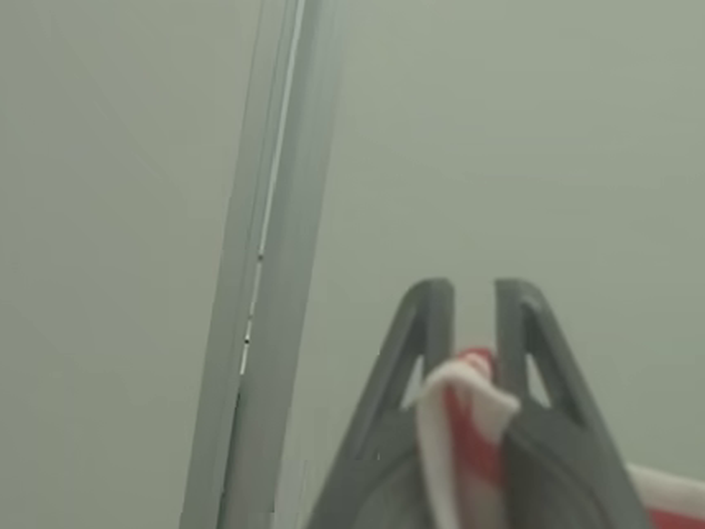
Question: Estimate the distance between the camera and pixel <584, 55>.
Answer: 75.9 cm or so.

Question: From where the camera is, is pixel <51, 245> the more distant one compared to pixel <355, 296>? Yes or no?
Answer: no

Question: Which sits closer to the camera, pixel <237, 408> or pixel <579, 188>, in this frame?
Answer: Looks like pixel <237, 408>.

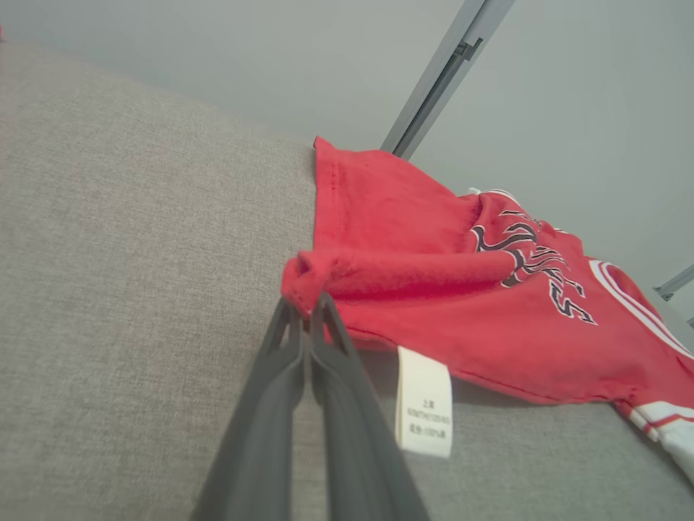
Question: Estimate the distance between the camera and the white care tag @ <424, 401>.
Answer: 11.6 cm or so.

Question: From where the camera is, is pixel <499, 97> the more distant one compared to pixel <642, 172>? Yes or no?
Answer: no

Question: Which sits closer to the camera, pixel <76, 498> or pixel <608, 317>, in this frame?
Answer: Looks like pixel <76, 498>.

